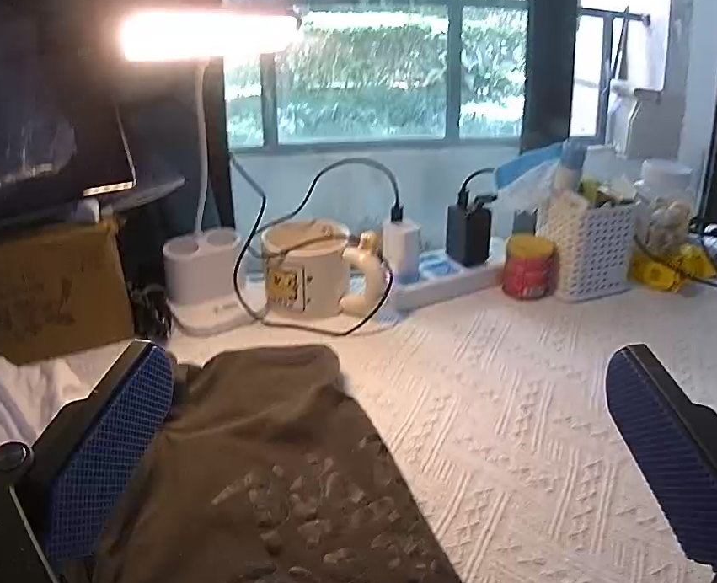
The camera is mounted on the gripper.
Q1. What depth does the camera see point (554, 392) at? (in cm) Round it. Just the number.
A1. 42

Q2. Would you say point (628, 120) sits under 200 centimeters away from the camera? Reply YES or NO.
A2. YES.

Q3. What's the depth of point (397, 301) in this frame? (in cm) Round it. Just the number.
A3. 55

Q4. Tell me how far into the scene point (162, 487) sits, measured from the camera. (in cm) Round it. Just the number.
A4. 32

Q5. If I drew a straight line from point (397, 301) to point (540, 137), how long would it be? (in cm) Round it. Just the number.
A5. 31

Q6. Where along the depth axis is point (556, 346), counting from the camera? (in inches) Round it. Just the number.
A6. 19

